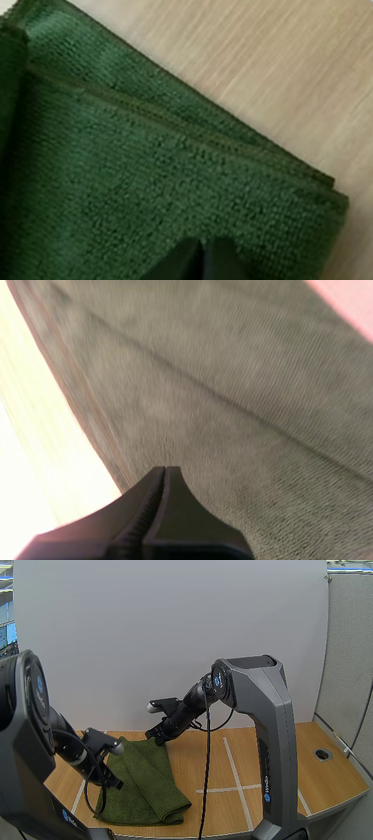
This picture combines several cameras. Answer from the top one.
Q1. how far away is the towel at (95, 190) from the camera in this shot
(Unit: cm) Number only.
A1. 15.3

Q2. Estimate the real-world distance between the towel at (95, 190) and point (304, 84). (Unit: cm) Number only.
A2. 8.2

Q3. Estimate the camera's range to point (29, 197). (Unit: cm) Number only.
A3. 16.4

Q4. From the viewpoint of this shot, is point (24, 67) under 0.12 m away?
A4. No

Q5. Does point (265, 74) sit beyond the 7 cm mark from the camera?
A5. Yes

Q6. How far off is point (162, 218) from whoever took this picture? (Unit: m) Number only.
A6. 0.140

